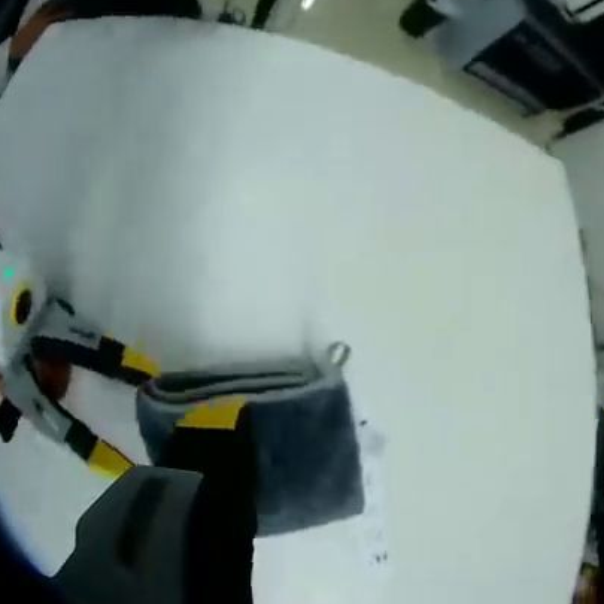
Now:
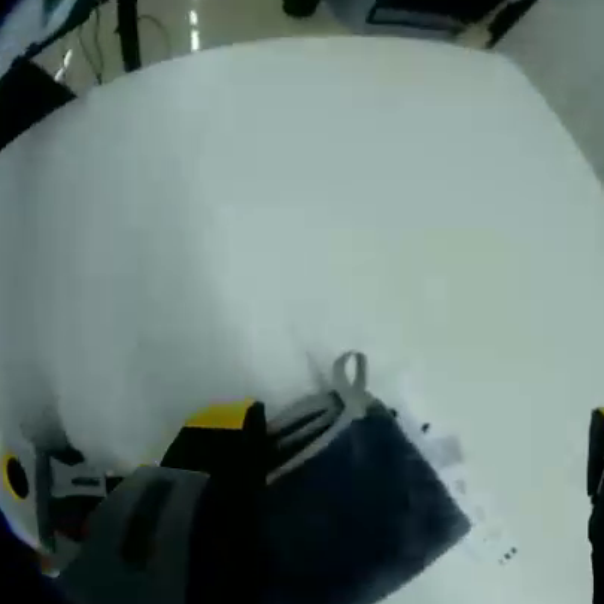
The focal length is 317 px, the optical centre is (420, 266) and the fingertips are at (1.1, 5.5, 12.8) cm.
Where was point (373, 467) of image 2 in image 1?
[319, 426]
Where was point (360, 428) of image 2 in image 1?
[327, 395]
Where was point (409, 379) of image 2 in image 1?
[365, 384]
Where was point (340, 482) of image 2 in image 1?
[296, 423]
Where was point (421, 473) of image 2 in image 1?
[350, 447]
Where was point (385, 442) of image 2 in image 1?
[337, 413]
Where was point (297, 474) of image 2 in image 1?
[263, 407]
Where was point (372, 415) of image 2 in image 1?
[339, 390]
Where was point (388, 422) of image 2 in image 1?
[346, 401]
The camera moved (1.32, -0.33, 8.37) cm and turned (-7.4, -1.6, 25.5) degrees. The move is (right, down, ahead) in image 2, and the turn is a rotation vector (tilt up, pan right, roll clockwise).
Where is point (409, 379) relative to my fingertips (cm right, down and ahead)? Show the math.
In image 1: (365, 384)
Lens distortion: too large to triangulate
Estimated depth ≈ 26.1 cm
Right of the camera ≈ -0.9 cm
Down from the camera ≈ 9.7 cm
From the fingertips = (right, down, depth) - fingertips = (-0.9, 9.7, 26.1) - (1.1, 5.5, 12.8) = (-2.0, 4.2, 13.3) cm
Would closing now pinch that exact spot? no
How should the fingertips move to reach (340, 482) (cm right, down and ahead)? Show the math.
In image 1: (296, 423)
Lens distortion: too large to triangulate
Estimated depth ≈ 15.6 cm
Right of the camera ≈ -4.9 cm
Down from the camera ≈ 13.2 cm
From the fingertips = (right, down, depth) - fingertips = (-4.9, 13.2, 15.6) - (1.1, 5.5, 12.8) = (-6.0, 7.7, 2.8) cm
Would closing now pinch that exact spot? no
